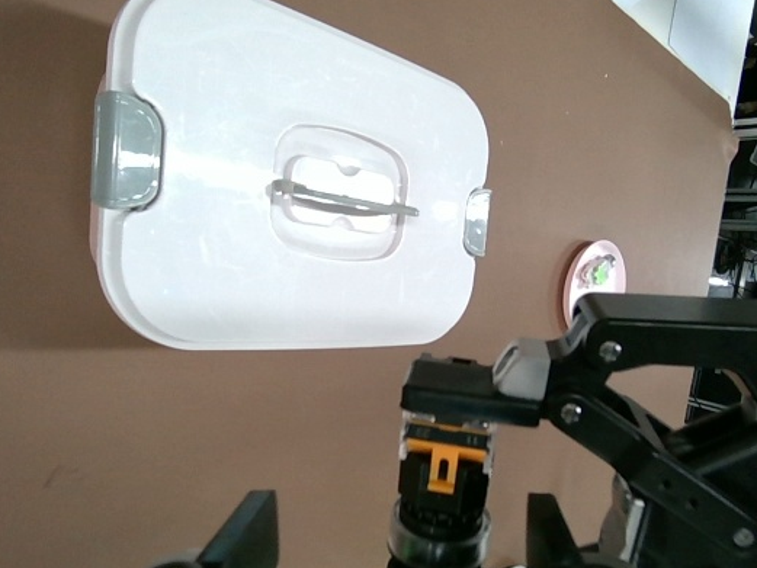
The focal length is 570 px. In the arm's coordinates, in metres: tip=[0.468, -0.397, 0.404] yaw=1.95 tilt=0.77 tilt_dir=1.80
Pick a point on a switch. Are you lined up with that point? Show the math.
Switch: pixel (440, 488)
Spot straight below the gripper: (73, 335)
Gap right in the picture ~ 0.021 m
Gap up in the picture ~ 0.006 m (as if seen from straight overhead; perspective puts the point's pixel below the landing spot)
Picture right, in the arm's axes = (cos(yaw), sin(yaw)) = (cos(1.95), sin(1.95)) = (-0.370, 0.929)
Picture up, in the arm's axes = (-sin(yaw), cos(yaw)) = (-0.929, -0.370)
Move = gap right * picture right + gap up * picture up = 0.021 * (-0.370, 0.929) + 0.006 * (-0.929, -0.370) = (-0.013, 0.017) m
Target = tip + move = (0.468, -0.397) + (-0.013, 0.017) = (0.455, -0.380) m
Length of the move = sqrt((-0.013)**2 + 0.017**2) = 0.021 m
Lined up (within 0.02 m)? 0.021 >= 0.02, so no
